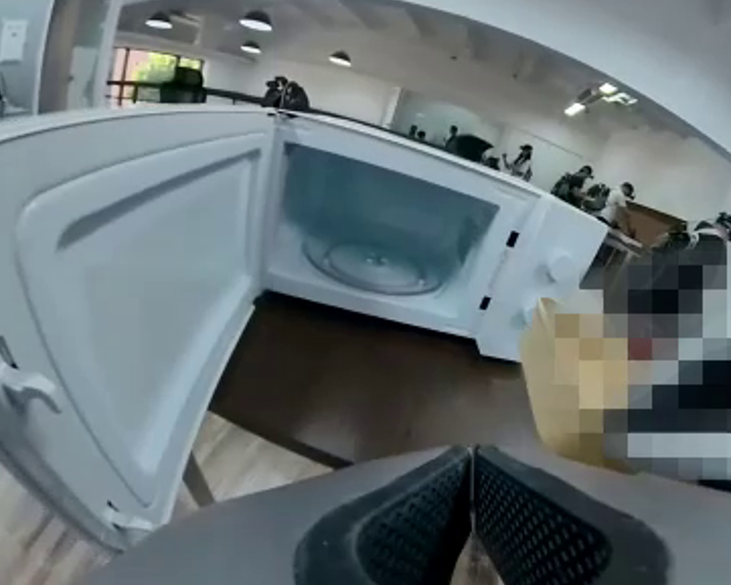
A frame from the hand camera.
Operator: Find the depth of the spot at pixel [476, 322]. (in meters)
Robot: around 0.426 meters
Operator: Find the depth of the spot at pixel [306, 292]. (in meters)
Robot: around 0.448 meters
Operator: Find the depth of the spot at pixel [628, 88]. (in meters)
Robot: around 1.641 meters
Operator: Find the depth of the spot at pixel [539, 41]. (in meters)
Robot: around 1.786 meters
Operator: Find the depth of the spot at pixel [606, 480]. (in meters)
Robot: around 0.054 meters
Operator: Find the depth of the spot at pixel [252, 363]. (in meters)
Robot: around 0.354 meters
